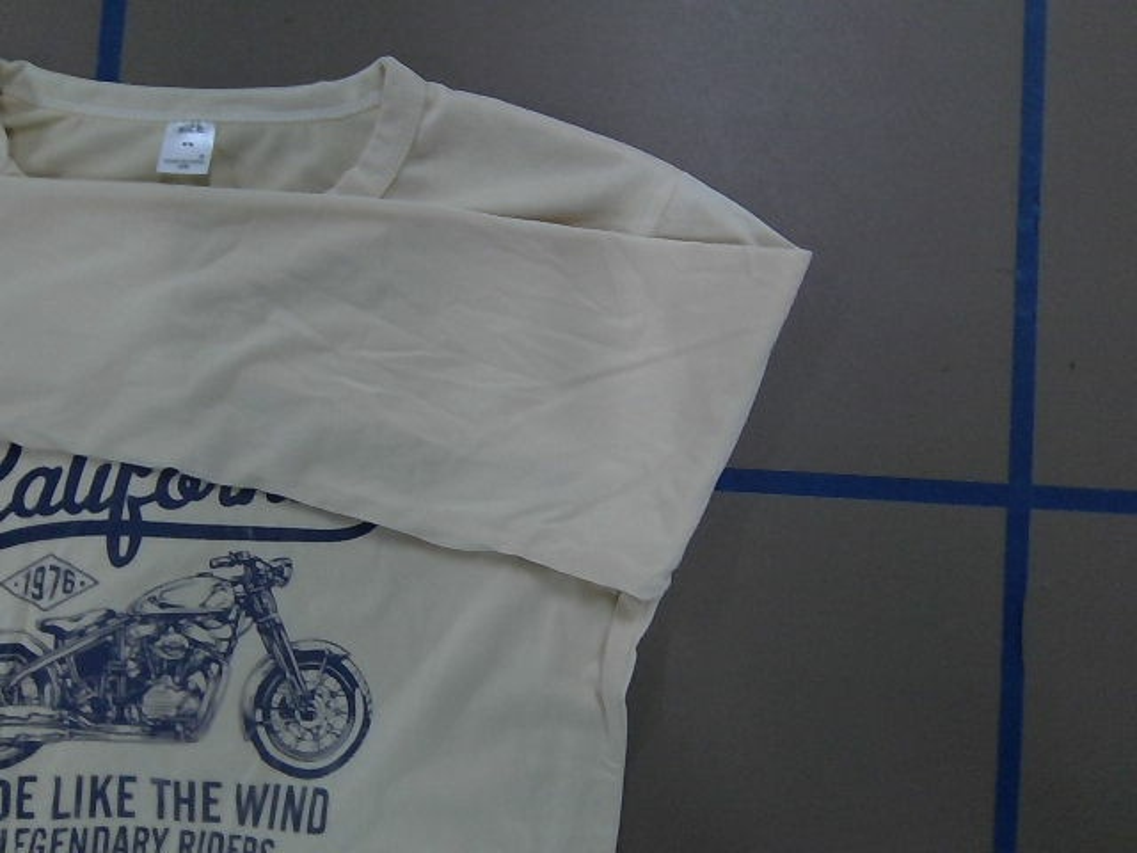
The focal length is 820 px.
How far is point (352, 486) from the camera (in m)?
0.336
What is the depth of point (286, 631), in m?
0.332
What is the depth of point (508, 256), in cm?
34.6
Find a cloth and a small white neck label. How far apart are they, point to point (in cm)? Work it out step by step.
Cloth: at (455, 336), depth: about 34.3 cm
Small white neck label: at (187, 146), depth: about 34.6 cm
Gap across the image: about 13.9 cm
Depth gap = 34.6 - 34.3 = 0.3 cm
Total distance = sqrt(gap across the image^2 + depth gap^2) = sqrt(13.9^2 + 0.3^2) = 13.9 cm
